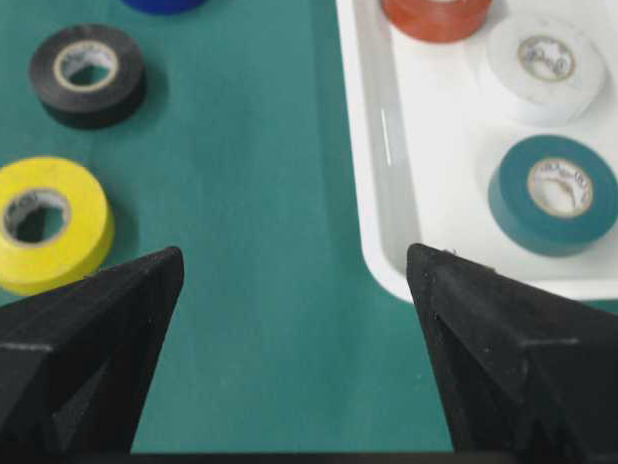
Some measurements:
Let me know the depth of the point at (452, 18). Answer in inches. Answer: 16.2 in
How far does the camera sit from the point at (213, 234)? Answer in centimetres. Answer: 35.9 cm
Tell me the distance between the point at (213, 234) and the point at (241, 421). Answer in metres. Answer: 0.103 m
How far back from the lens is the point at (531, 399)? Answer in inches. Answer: 3.4 in
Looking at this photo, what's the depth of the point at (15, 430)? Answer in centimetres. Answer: 8.1 cm
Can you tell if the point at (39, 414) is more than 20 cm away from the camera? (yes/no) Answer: No
